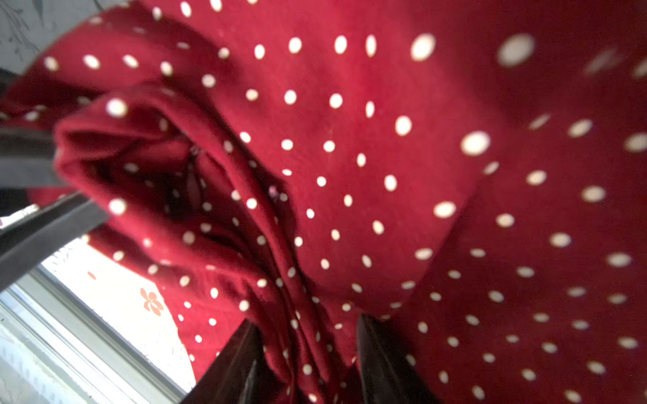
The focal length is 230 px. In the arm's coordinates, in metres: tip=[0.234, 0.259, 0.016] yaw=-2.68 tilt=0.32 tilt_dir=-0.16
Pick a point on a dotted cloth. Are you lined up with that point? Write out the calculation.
Dotted cloth: pixel (331, 160)
Where the gripper would land: (316, 328)
Error right in the picture ≈ 0.006 m
Error up in the picture ≈ 0.065 m
Picture right, in the arm's axes = (cos(yaw), sin(yaw)) = (cos(-2.68), sin(-2.68)) = (-0.895, -0.445)
Picture up, in the arm's axes = (-sin(yaw), cos(yaw)) = (0.445, -0.895)
Move = error right * picture right + error up * picture up = 0.006 * (-0.895, -0.445) + 0.065 * (0.445, -0.895) = (0.024, -0.061) m
Target = tip + move = (0.234, 0.259) + (0.024, -0.061) = (0.258, 0.198) m
Distance to move = sqrt(0.024^2 + (-0.061)^2) = 0.066 m
Lined up (within 0.02 m)? 0.066 >= 0.02, so no
